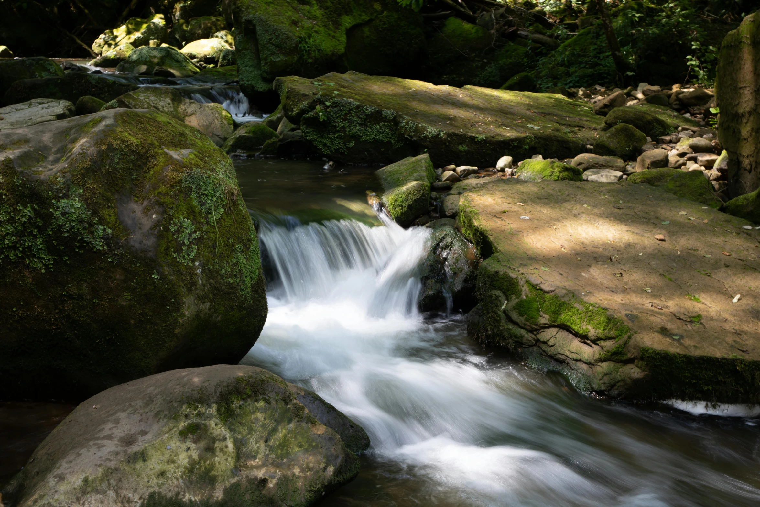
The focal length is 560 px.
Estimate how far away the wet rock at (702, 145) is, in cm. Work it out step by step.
Opposite edges: (688, 145), (712, 144)
True span: about 32.5 cm
Span in the image = sqrt((712 - 688)^2 + (145 - 144)^2) = 24 px
Depth = focal length * true span / span in the image = 560 * 32.5 / 24 = 758.3 cm
